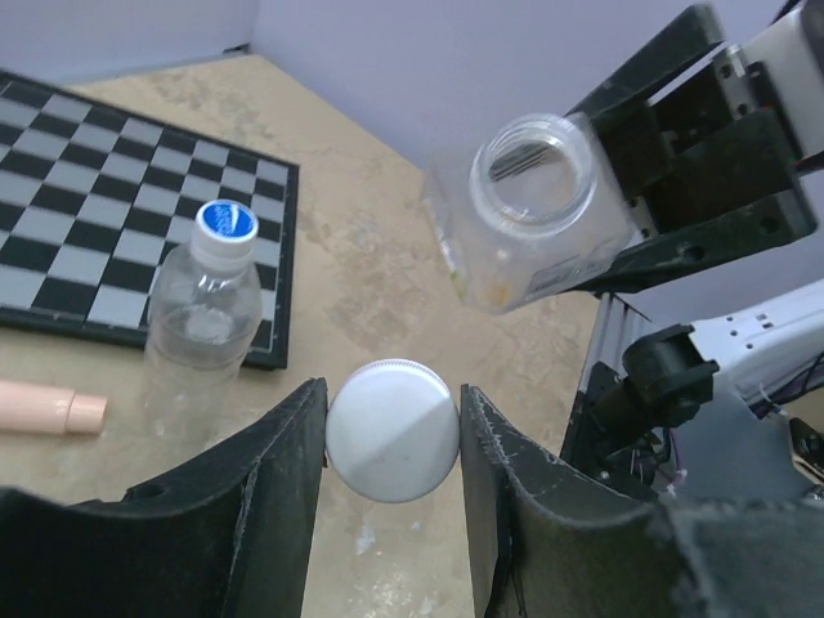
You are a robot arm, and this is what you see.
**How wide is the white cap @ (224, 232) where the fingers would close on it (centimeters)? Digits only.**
2.9

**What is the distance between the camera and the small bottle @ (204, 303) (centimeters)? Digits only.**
26.6

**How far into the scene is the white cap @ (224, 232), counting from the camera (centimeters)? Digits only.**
24.4

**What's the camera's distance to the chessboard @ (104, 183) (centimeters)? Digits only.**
47.7

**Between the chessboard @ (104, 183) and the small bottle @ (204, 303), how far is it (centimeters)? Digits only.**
30.7

